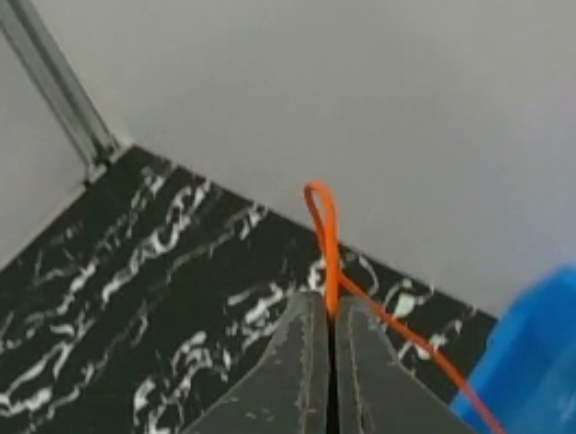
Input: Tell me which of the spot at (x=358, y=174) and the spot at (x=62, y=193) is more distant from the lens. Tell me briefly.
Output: the spot at (x=62, y=193)
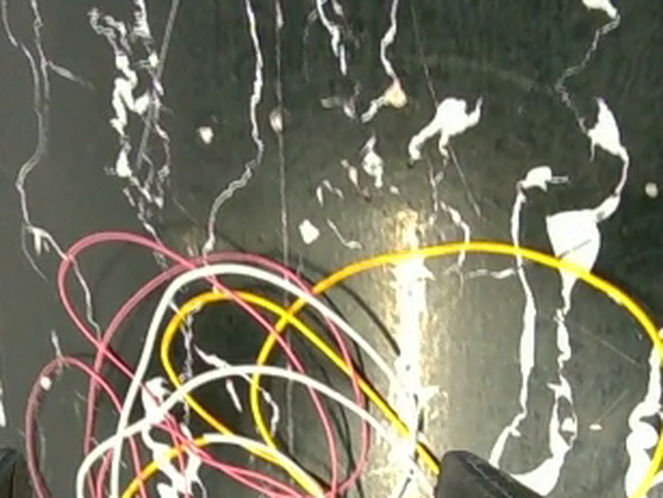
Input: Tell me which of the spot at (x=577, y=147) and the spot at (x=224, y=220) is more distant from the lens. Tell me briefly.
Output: the spot at (x=224, y=220)
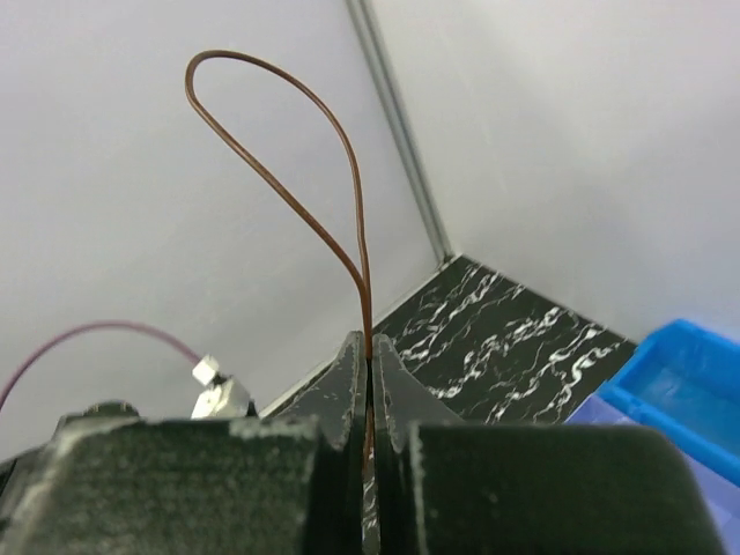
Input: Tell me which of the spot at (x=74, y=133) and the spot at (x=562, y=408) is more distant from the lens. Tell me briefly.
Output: the spot at (x=562, y=408)
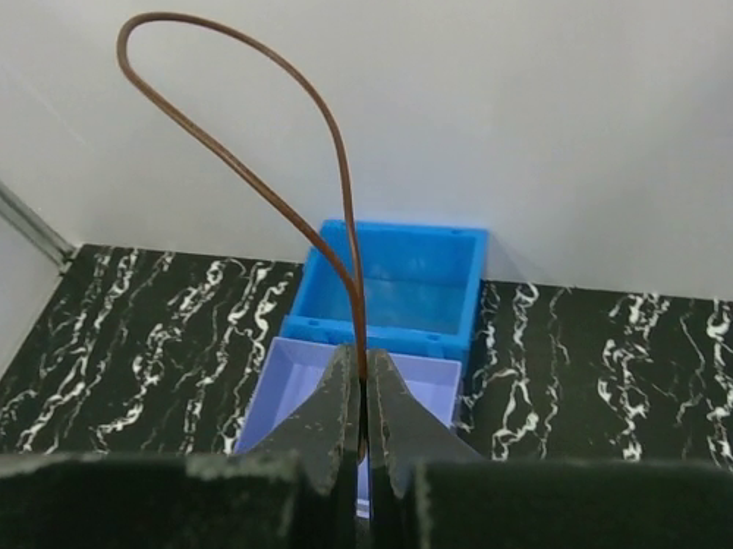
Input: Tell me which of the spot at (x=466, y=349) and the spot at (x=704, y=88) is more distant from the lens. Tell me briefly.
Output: the spot at (x=466, y=349)
